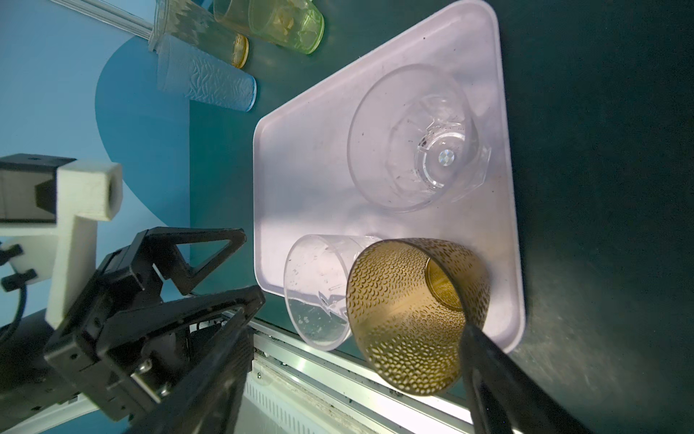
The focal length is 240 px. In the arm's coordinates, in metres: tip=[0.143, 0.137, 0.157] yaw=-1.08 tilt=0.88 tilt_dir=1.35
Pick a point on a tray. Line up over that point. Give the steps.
Tray: at (307, 198)
Where the gripper would land: (465, 271)
Offset right in the picture ~ -0.210 m
Offset up in the picture ~ 0.068 m
Picture right, in the arm's axes = (cos(yaw), sin(yaw)) = (cos(-1.08), sin(-1.08)) = (0.471, -0.882)
Picture up, in the arm's axes = (-sin(yaw), cos(yaw)) = (0.882, 0.471)
Move = offset right * picture right + offset up * picture up = -0.210 * (0.471, -0.882) + 0.068 * (0.882, 0.471) = (-0.039, 0.217) m
Target = tip + move = (0.143, 0.137) + (-0.039, 0.217) = (0.104, 0.354) m
Distance to move = sqrt((-0.039)**2 + 0.217**2) = 0.220 m
Lined up to begin with (within 0.02 m)? 0.220 >= 0.02, so no
